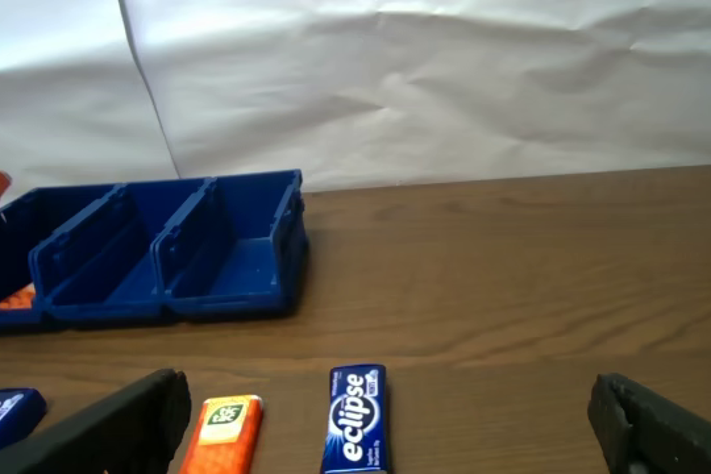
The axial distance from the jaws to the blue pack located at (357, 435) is 95 millimeters.
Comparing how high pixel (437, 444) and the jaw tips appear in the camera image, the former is lower.
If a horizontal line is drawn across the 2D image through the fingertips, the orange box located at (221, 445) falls below it.
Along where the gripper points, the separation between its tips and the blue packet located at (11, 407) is 120 millimeters.
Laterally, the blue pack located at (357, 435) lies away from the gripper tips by 24 millimeters left.
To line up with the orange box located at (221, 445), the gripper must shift left.
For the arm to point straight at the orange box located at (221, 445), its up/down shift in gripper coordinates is 158 millimeters down.
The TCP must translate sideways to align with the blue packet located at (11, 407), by 256 millimeters left.
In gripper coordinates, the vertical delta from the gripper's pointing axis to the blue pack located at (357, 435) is 146 millimeters down.
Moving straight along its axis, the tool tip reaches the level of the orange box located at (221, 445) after 94 millimeters.
